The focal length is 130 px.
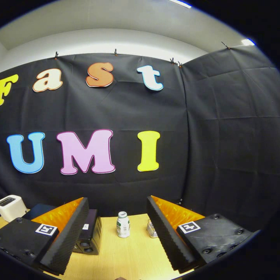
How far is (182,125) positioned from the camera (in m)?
1.027

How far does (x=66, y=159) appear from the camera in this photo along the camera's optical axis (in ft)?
2.329

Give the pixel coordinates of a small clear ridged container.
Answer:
[151, 229]

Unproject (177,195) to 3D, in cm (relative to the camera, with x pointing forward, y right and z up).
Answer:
(97.5, 34.8, -54.1)

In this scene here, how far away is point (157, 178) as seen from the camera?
2.995ft

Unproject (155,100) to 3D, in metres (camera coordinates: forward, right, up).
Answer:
(0.960, 0.133, 0.358)

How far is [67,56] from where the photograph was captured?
0.717m

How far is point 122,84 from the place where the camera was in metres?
0.878

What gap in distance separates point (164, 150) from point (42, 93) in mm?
1044

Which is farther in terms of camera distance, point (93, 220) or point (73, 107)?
point (73, 107)

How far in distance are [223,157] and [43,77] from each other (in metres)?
1.528

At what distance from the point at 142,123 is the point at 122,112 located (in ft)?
0.548

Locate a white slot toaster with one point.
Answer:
[10, 207]

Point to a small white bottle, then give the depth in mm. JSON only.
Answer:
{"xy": [123, 224], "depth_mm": 447}

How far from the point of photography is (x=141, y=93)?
924 mm

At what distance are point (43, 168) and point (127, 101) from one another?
79.9 cm

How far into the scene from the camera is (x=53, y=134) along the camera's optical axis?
2.272 feet

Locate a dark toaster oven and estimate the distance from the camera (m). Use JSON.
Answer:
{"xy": [90, 233], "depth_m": 0.297}

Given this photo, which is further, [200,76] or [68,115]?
[200,76]

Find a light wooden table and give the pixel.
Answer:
(123,256)

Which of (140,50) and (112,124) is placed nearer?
(112,124)

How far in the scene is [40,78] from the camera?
66.1 centimetres
